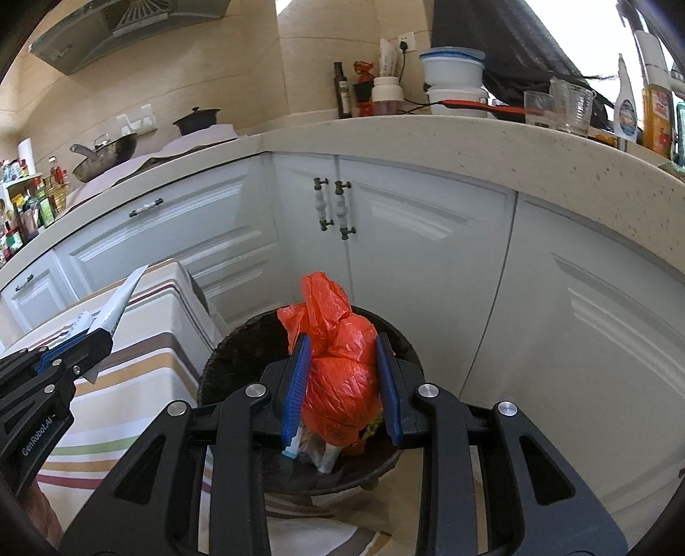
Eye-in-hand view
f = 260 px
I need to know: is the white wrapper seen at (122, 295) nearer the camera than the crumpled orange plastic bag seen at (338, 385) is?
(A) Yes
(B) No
B
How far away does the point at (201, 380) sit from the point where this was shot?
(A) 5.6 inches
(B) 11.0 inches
B
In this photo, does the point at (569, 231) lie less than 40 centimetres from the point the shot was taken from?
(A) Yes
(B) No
A
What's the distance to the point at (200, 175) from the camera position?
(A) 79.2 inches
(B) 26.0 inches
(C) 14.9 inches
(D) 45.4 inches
B
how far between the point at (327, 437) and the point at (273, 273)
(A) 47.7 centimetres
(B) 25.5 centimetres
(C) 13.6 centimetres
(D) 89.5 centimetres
D
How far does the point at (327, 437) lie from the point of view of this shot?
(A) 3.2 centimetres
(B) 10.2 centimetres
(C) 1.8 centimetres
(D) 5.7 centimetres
B
